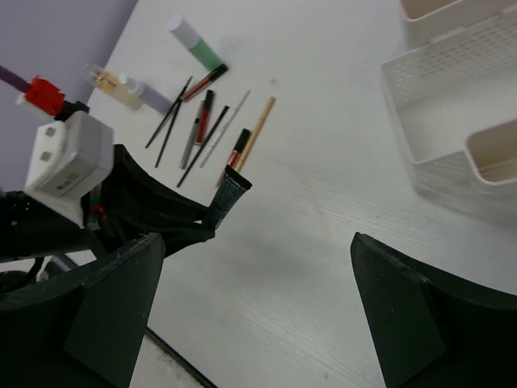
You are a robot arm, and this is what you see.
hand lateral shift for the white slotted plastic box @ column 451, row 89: right 24 cm
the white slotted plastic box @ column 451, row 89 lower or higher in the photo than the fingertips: higher
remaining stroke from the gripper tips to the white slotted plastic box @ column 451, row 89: 26 cm
